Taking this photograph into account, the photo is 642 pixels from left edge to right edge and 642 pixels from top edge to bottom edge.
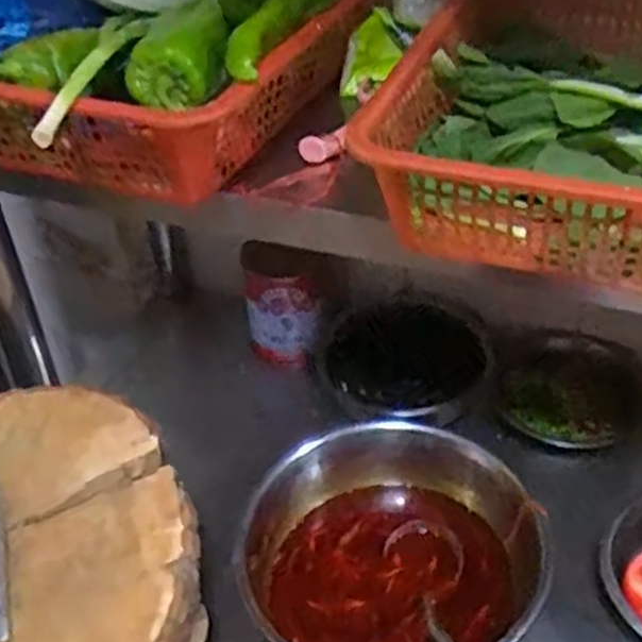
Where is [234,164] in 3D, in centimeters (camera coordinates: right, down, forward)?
(-6.4, -11.6, 62.9)

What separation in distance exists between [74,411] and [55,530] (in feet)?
0.408

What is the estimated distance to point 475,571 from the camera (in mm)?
739

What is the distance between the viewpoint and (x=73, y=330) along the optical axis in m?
1.273

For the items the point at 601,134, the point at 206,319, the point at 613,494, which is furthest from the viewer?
the point at 206,319

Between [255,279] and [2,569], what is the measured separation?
1.276ft

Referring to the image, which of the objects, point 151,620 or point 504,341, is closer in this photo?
point 151,620

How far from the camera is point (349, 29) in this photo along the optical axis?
717mm

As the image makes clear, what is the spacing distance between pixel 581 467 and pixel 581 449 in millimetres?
18

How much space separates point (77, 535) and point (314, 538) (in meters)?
0.215

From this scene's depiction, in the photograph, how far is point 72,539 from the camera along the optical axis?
0.655 metres

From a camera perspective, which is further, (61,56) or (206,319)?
(206,319)

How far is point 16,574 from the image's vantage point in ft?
2.112

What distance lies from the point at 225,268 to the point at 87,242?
0.602 ft

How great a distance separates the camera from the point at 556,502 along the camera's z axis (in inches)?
33.45

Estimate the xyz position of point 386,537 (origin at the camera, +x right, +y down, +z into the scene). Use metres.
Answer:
(0.059, 0.194, 0.765)

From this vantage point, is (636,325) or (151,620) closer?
(151,620)

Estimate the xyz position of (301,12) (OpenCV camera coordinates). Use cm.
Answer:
(-1.4, -22.7, 62.1)

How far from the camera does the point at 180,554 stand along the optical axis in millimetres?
633

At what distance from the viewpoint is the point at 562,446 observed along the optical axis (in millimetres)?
853

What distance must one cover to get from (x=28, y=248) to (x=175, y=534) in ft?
2.220

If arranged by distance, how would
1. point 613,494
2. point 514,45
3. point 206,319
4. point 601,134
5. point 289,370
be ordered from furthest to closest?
point 206,319 > point 289,370 > point 613,494 > point 514,45 > point 601,134

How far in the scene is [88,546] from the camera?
64.8cm
